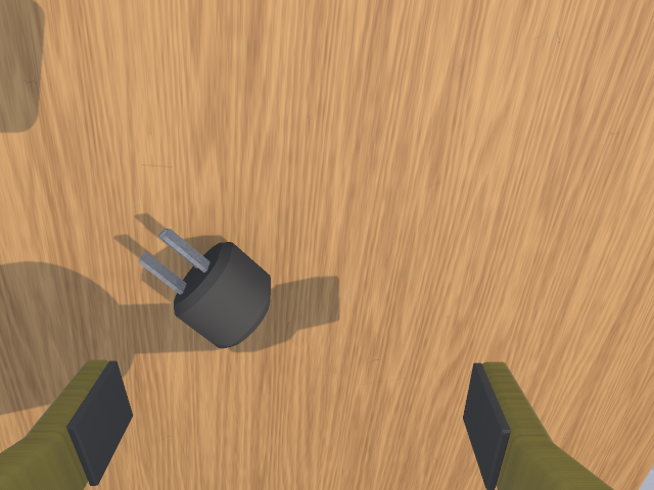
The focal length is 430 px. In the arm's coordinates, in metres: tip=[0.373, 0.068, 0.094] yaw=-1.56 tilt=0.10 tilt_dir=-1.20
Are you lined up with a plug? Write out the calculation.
Plug: at (216, 290)
Spot straight below the gripper: (293, 287)
Offset right in the image: about -0.026 m
Offset up in the image: about 0.022 m
Image right, in the arm's axes = (cos(yaw), sin(yaw)) = (cos(-1.56), sin(-1.56)) = (0.011, -1.000)
Image up, in the arm's axes = (-sin(yaw), cos(yaw)) = (1.000, 0.011)
Move = offset right * image right + offset up * image up = -0.026 * (0.011, -1.000) + 0.022 * (1.000, 0.011) = (0.022, 0.026) m
New position = tip + move = (0.373, 0.068) + (0.022, 0.026) = (0.395, 0.094) m
Distance to move = sqrt(0.022^2 + 0.026^2) = 0.034 m
Lined up (within 0.02 m)? 0.034 >= 0.02, so no
